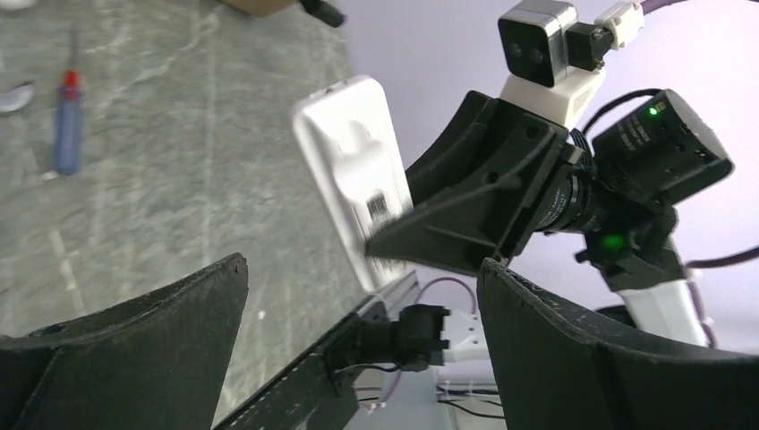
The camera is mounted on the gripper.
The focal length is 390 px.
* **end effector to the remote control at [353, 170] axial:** 5.8 centimetres
